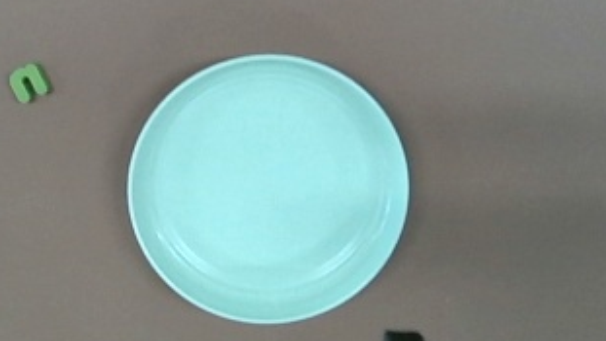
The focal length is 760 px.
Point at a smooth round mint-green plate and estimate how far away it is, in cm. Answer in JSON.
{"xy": [265, 191], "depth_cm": 55.3}
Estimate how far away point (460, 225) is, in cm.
55.9
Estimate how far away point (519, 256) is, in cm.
56.2
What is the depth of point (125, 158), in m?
0.558
